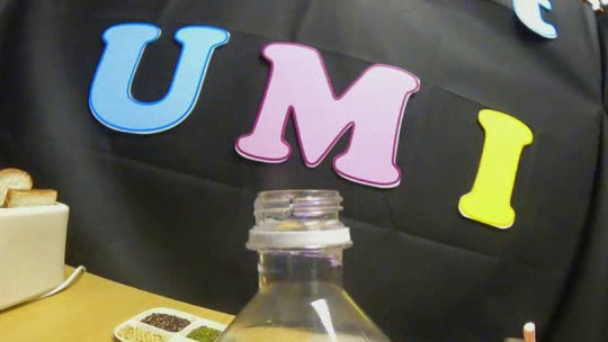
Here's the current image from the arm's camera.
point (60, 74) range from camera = 30 inches
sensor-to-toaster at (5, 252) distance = 15 inches
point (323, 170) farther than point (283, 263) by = 25 inches
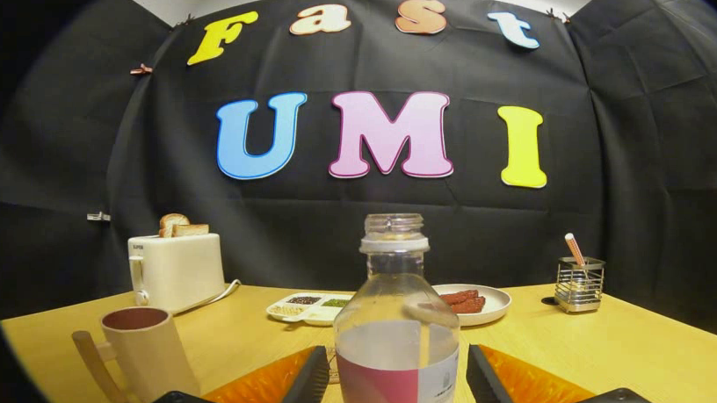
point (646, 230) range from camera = 20 inches
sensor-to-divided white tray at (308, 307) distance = 18 inches
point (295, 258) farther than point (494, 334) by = 18 inches
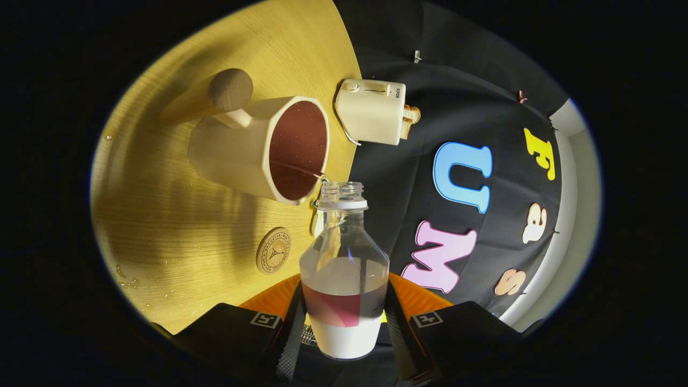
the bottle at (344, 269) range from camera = 4 inches
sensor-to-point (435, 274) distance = 26 inches
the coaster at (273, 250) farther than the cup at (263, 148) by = 6 inches
